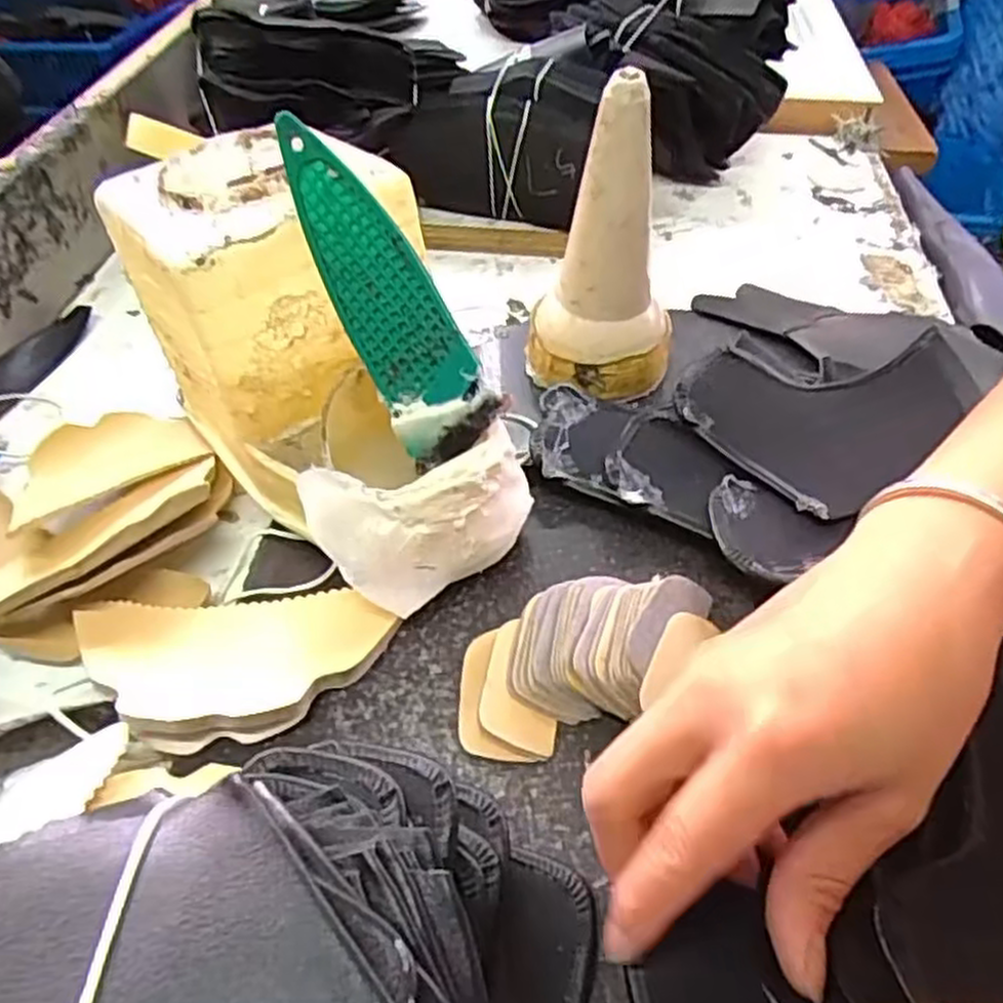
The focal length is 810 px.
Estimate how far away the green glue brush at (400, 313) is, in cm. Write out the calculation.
Opposite edges: (278, 112), (465, 451)
Real size across the line of sight ≈ 14.3 cm
Size in the image = √((465 - 278)² + (451 - 112)²) = 387 px
Depth = focal length · real size / size in the image = 810 · 14.3 / 387 = 29.9 cm
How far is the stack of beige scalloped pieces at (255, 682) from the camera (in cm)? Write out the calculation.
Opposite edges: (79, 647), (399, 626)
Real size across the line of sight ≈ 11.8 cm
Size in the image = √((399 - 79)² + (647 - 626)²) = 321 px
Depth = focal length · real size / size in the image = 810 · 11.8 / 321 = 29.8 cm
